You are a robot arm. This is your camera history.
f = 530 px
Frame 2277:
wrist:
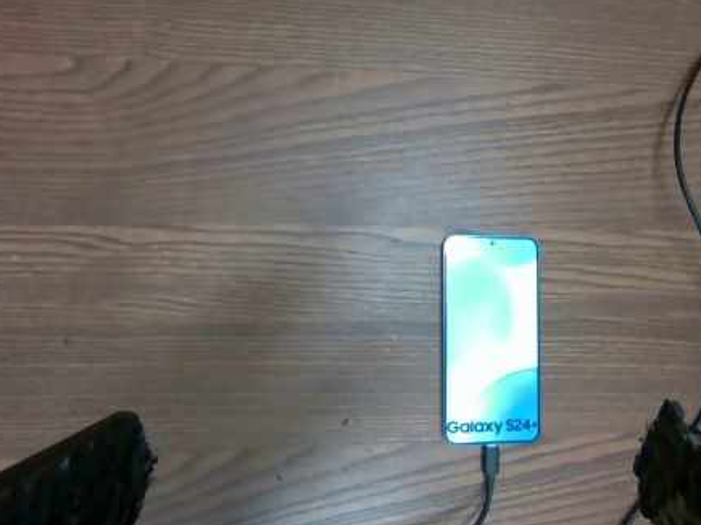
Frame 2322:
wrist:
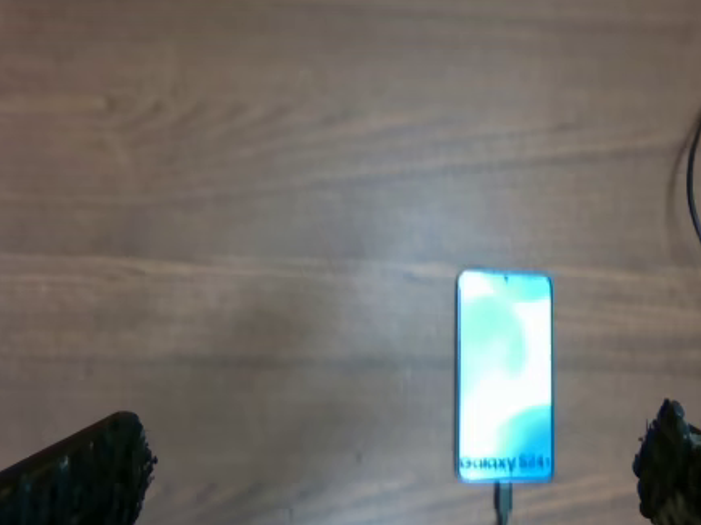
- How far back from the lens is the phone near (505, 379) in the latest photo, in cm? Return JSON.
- {"result_cm": 40.0}
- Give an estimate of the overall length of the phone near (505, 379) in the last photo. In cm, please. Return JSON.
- {"result_cm": 15.8}
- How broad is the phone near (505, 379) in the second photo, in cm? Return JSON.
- {"result_cm": 7.5}
